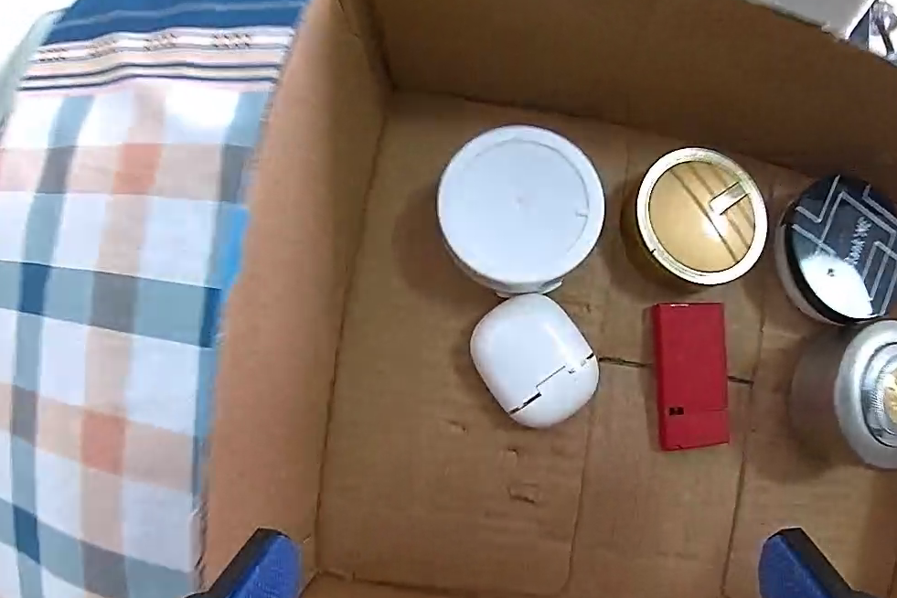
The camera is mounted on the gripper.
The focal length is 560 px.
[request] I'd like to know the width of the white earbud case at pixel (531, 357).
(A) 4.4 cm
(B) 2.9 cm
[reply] A
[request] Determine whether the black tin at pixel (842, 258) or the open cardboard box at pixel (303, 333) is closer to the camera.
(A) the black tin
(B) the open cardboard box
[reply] B
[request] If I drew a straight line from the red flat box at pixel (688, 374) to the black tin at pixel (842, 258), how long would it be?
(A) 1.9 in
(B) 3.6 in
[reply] B
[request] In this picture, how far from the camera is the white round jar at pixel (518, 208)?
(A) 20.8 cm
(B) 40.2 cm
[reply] A
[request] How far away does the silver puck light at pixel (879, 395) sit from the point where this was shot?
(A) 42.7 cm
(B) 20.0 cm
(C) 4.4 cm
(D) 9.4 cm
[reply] B
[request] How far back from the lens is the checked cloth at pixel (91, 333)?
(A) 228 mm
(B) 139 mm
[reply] A
